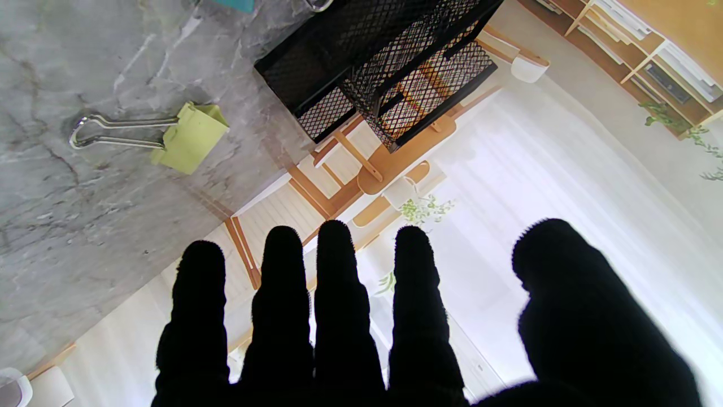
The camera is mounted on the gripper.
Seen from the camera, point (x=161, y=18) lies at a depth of 13.0 cm.
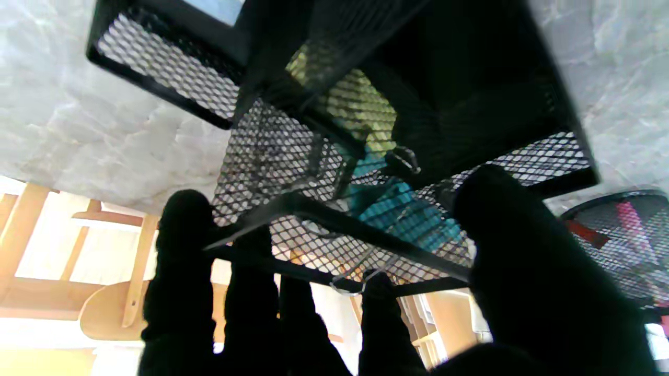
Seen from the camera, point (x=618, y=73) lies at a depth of 14.1 cm.
